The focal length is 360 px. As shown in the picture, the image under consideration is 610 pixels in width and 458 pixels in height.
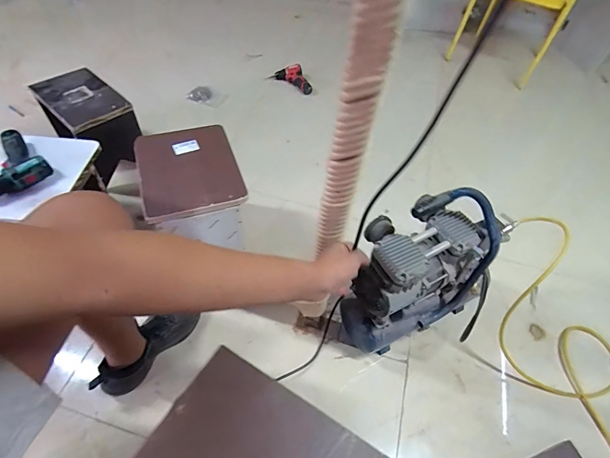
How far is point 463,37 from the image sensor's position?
202.0 centimetres

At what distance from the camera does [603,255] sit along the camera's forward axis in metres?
1.267

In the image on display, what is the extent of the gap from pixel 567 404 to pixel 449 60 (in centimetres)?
175.9

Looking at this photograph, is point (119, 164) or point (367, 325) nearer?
point (367, 325)

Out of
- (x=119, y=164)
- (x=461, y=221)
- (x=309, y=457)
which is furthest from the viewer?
(x=119, y=164)

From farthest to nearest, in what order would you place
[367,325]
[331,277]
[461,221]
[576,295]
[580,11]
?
[580,11] > [576,295] > [367,325] > [461,221] > [331,277]

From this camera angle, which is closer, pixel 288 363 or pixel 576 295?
pixel 288 363

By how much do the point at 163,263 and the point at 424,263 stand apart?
1.679ft

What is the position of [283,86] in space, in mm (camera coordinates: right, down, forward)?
(-103, -683, 1722)

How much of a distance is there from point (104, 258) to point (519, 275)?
1159 millimetres

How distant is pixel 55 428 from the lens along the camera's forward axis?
809 mm

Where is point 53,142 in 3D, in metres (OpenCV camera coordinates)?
(-0.716, -0.245, 1.021)

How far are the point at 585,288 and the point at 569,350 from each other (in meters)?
0.250

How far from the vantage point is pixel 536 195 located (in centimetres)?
155.2

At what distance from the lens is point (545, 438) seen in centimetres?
86.6

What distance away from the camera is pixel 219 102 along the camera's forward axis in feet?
5.199

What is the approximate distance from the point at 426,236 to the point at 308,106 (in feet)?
3.567

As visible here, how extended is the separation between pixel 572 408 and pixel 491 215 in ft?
1.995

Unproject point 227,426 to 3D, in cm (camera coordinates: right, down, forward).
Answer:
(-8.1, 20.8, 37.7)

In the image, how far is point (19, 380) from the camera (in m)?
0.461

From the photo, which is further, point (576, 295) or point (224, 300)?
point (576, 295)

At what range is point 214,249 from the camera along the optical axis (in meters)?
0.409

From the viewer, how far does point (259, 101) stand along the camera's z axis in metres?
1.656
